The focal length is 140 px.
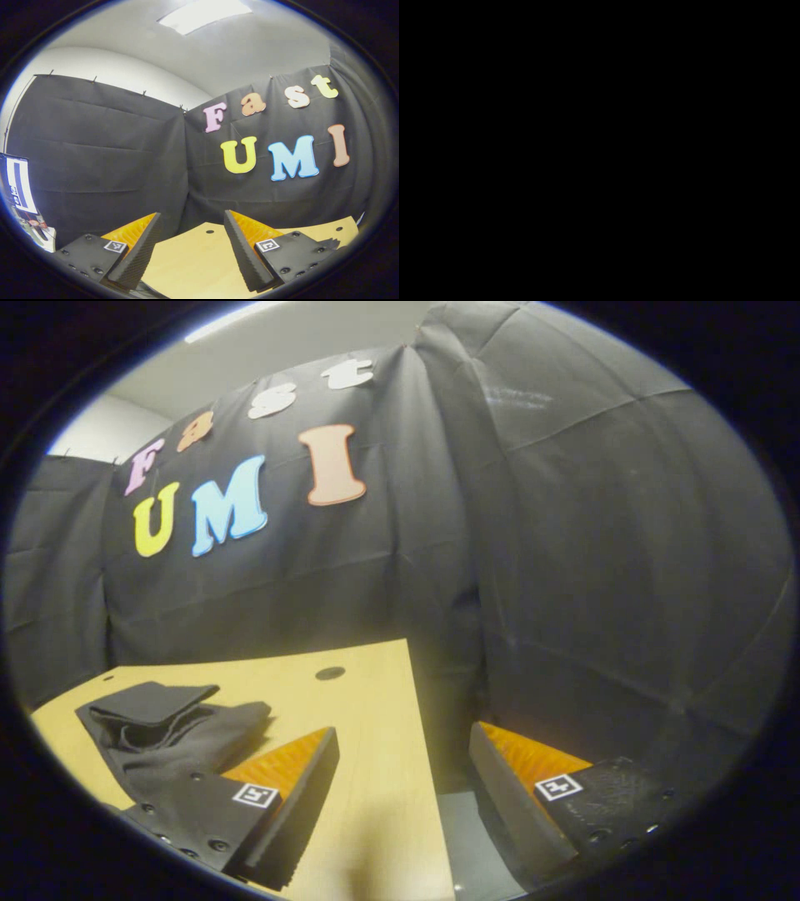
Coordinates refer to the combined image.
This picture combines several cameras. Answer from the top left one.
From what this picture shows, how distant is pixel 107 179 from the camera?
102.6cm

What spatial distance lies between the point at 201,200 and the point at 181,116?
158.1 centimetres

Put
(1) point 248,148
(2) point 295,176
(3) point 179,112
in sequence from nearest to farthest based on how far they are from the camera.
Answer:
(2) point 295,176 → (1) point 248,148 → (3) point 179,112

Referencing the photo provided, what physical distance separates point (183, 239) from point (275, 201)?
1003 mm

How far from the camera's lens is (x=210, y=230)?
1.047 meters

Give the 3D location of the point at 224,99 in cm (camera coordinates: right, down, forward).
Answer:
(39.4, -89.4, 189.6)

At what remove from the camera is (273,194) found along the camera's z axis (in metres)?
1.173

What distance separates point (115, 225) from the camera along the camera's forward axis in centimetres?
90.9

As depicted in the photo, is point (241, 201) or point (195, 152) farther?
point (195, 152)

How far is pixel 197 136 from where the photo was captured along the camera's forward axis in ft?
6.667

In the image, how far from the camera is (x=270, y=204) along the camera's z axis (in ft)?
3.794

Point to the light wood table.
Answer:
(192, 265)

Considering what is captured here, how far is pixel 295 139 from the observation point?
3.769 feet

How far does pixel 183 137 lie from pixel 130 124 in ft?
3.045

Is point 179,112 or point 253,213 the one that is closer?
point 253,213

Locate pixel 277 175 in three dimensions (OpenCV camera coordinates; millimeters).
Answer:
(841, 315, 1205)

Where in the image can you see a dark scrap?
(332, 242)

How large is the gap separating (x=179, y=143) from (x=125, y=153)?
896 mm

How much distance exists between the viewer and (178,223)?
153.2 centimetres
